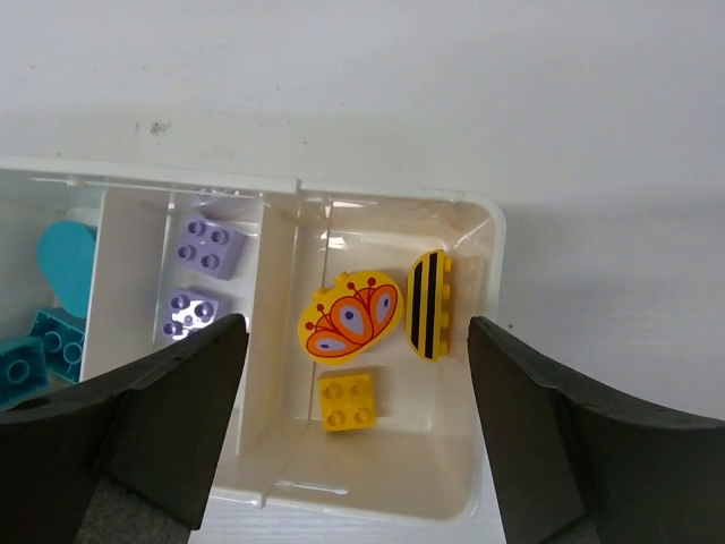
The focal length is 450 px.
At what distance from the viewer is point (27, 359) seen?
10.15 inches

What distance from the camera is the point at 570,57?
0.28 metres

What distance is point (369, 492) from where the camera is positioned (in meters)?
0.20

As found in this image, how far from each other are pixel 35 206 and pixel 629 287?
370 millimetres

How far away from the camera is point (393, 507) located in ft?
0.63

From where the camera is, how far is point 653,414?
69mm

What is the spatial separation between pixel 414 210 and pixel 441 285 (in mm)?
56

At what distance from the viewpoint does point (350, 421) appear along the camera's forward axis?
265 millimetres

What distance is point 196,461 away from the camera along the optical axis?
0.357 ft

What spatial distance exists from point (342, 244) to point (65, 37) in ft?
0.82

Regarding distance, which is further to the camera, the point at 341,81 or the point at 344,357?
the point at 341,81

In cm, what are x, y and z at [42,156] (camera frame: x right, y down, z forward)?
(-23.4, -7.9, 31.1)

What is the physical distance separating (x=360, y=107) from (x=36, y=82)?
0.770 feet

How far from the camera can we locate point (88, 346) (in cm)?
23.1

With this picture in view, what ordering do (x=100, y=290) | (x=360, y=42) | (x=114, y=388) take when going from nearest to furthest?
(x=114, y=388)
(x=100, y=290)
(x=360, y=42)

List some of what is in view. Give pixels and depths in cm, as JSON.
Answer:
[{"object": "long tray", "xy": [374, 504], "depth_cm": 19.4}]

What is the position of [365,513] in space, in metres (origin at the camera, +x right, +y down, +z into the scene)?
(-0.003, 0.105, 0.189)

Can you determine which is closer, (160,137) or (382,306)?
(382,306)
